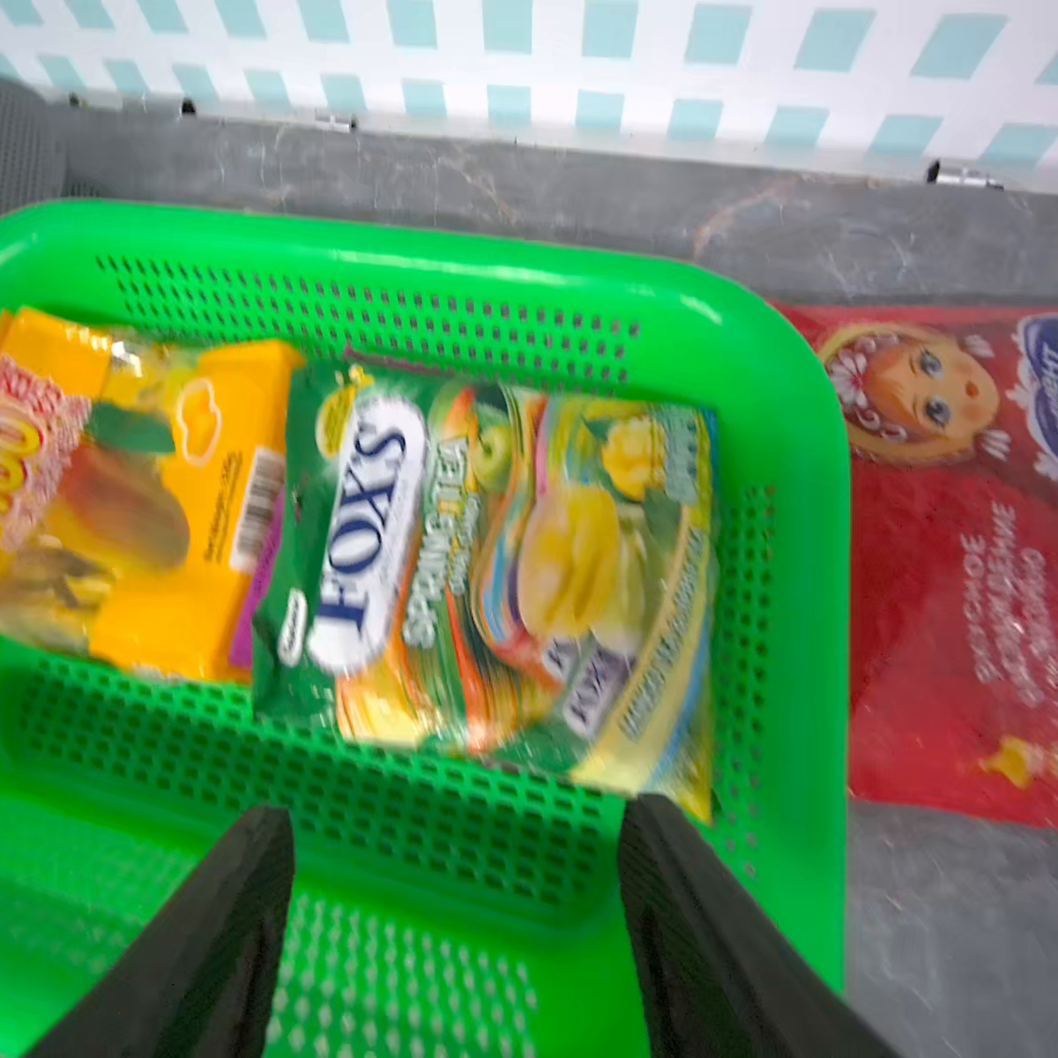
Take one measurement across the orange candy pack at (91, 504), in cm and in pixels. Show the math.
Actual size ~ 13.8 cm
Endpoints: (65, 651), (123, 334)
Apparent size = sqrt((123 - 65)**2 + (651 - 334)**2) = 322 px
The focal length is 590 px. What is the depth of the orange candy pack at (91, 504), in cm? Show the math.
Distance from the camera = focal length * actual size / apparent size = 590 * 13.8 / 322 = 25.3 cm
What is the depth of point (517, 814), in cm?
25.0
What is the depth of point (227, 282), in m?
0.264
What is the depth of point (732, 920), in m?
0.064
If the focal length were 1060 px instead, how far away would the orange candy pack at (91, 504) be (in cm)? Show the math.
Distance from the camera = focal length * actual size / apparent size = 1060 * 13.8 / 322 = 45.4 cm
